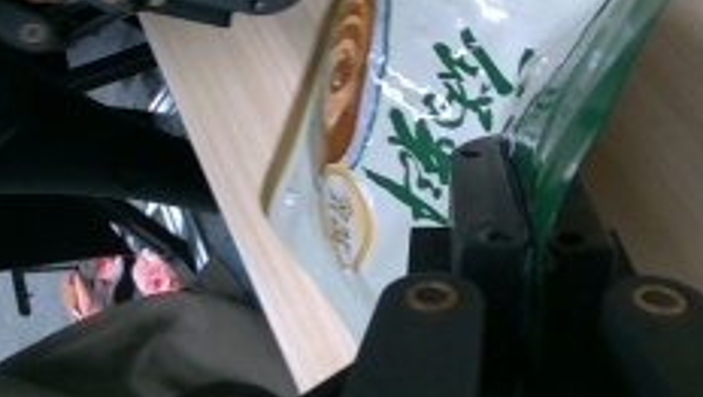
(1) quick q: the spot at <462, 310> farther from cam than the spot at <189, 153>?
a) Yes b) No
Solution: b
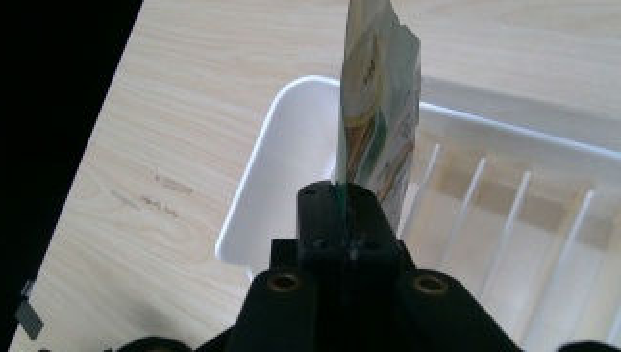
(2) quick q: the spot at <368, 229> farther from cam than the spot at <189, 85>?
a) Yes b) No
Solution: b
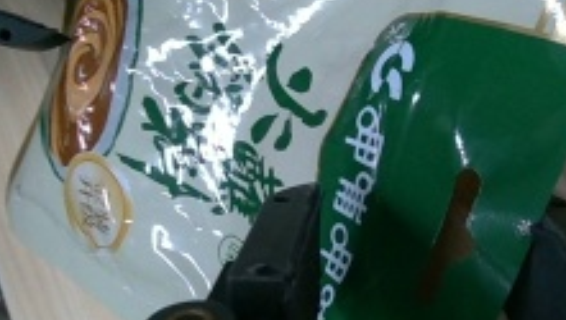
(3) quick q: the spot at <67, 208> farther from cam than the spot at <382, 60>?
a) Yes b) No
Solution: a
